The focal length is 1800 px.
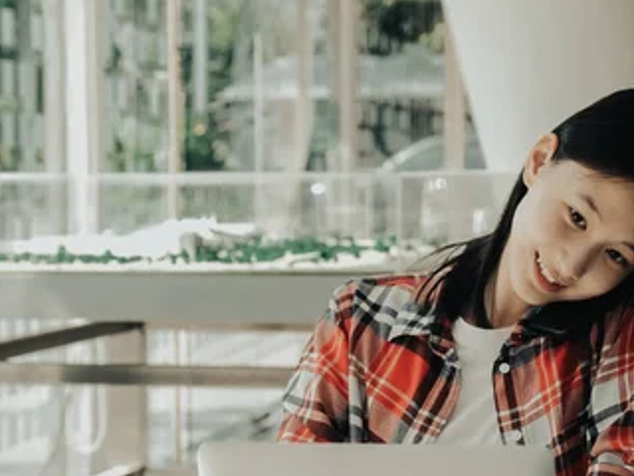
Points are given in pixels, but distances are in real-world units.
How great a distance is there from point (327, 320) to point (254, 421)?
4.27 m

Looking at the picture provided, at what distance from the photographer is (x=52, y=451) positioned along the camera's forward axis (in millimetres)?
6620

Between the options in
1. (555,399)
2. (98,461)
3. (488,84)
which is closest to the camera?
(555,399)

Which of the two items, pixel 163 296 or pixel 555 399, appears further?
pixel 163 296

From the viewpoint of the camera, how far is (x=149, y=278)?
6298mm

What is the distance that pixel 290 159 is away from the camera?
725cm

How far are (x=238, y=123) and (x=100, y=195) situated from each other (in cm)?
70

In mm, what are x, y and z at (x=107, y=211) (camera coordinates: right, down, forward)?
(-785, -100, 6779)

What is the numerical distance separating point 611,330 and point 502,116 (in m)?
3.00

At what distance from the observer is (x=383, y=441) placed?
2.45m

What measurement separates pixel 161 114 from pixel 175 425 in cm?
130

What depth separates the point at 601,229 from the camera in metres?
2.28

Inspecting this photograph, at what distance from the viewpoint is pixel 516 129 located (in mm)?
5324

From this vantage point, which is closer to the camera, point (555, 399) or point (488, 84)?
point (555, 399)

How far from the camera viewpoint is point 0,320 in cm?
668

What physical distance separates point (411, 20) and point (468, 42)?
2034mm

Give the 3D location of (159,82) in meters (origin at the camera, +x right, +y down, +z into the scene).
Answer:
(-0.62, -0.61, 7.12)

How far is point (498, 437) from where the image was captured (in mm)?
2424

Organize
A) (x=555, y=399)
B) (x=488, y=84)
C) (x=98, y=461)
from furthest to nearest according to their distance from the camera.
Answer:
1. (x=98, y=461)
2. (x=488, y=84)
3. (x=555, y=399)

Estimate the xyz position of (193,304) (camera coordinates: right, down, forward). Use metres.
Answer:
(-0.42, 0.23, 6.15)

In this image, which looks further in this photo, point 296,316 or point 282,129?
point 282,129

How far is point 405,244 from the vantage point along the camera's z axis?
6279 mm

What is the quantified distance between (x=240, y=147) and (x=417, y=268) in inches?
180
